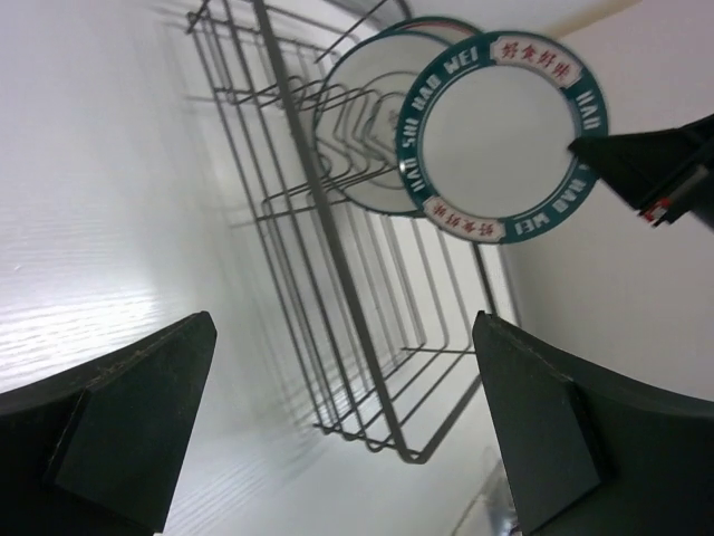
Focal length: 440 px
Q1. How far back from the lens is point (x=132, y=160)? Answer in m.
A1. 0.299 m from the camera.

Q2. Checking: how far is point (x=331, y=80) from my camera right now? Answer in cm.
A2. The depth is 45.0 cm.

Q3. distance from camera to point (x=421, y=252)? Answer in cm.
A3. Approximately 61.6 cm.

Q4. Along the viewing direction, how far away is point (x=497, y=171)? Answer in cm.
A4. Its depth is about 38.8 cm.

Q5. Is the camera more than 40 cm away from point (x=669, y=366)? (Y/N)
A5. Y

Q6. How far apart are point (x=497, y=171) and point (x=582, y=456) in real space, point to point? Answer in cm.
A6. 34.3 cm

